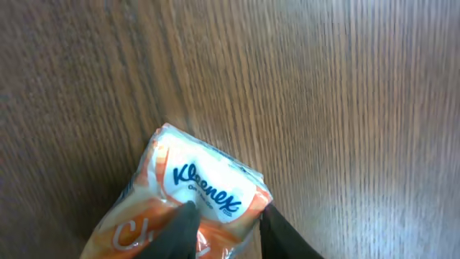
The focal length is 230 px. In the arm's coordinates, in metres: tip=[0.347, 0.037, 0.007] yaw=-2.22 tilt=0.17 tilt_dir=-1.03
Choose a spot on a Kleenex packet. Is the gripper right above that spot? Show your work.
Kleenex packet: at (205, 188)
Spot straight below the gripper: (227, 214)
Error right in the picture ≈ -0.009 m
Error up in the picture ≈ 0.015 m
Picture right, in the arm's axes = (cos(yaw), sin(yaw)) = (cos(-2.22), sin(-2.22)) = (-0.605, -0.797)
Picture up, in the arm's axes = (-sin(yaw), cos(yaw)) = (0.797, -0.605)
Move = error right × picture right + error up × picture up = -0.009 × (-0.605, -0.797) + 0.015 × (0.797, -0.605) = (0.017, -0.002) m
Target = tip + move = (0.347, 0.037) + (0.017, -0.002) = (0.364, 0.035) m
Length of the move = √(0.017² + (-0.002)²) = 0.017 m
Lined up (within 0.02 m)? 0.017 < 0.02, so yes
